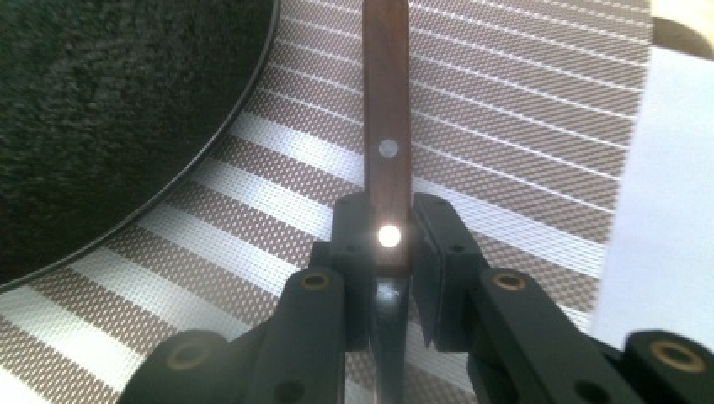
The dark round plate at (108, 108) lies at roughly 6 inches from the camera.
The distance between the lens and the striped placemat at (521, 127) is 5 inches.
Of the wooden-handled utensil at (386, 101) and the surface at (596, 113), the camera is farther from the surface at (596, 113).
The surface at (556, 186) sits 5 inches from the camera.
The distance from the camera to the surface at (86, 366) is 4 inches.
